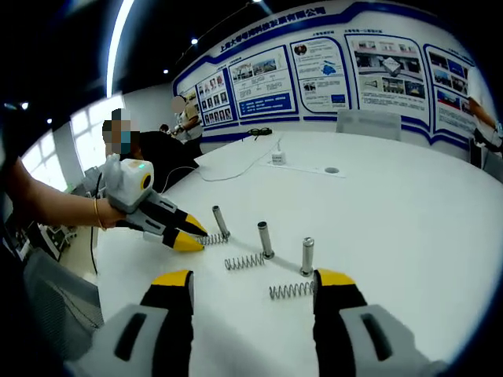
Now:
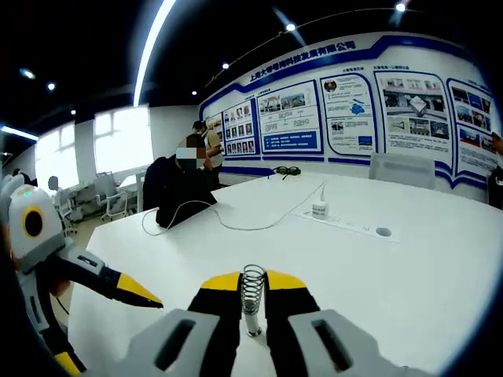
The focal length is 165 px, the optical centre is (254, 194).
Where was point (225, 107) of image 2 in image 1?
[198, 80]
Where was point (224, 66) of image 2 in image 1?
[193, 41]
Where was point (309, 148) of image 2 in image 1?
[284, 109]
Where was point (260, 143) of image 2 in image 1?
[236, 109]
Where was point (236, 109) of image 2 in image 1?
[210, 80]
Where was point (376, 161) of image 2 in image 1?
[344, 116]
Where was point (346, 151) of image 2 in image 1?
[320, 109]
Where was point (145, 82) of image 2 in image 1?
[116, 71]
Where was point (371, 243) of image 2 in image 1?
[318, 179]
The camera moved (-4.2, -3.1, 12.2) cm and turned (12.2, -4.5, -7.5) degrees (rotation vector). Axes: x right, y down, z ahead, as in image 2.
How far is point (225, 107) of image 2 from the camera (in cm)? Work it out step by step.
Same point in image 1: (198, 80)
Lens distortion: too large to triangulate
Depth ≈ 335.4 cm
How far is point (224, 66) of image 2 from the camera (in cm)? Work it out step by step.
Same point in image 1: (193, 41)
Lens distortion: too large to triangulate
Depth ≈ 237.2 cm
